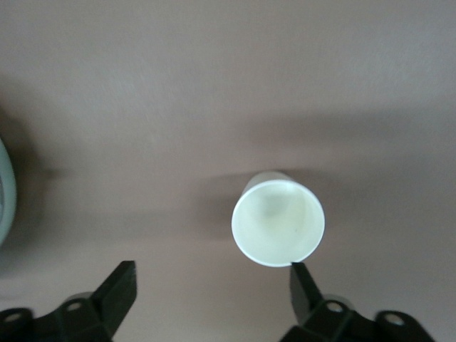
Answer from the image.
1. How far is the fingertip position from the cup at x=278, y=221?
0.161m.
